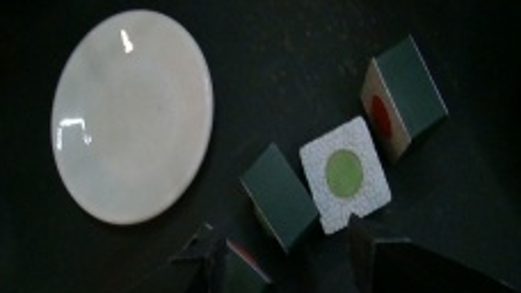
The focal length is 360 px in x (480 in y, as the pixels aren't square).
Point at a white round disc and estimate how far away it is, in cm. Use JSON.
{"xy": [135, 120], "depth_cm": 21.2}
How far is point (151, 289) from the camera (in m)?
0.096
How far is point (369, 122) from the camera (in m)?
0.206
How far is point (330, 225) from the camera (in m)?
0.179
